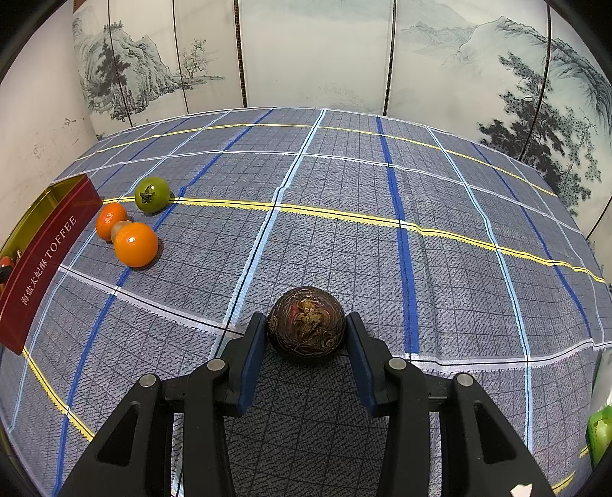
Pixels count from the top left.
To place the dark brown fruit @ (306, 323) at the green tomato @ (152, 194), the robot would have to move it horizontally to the left in the image.
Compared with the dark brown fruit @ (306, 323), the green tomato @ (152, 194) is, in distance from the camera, farther.
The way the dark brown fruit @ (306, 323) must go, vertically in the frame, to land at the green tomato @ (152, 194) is up.
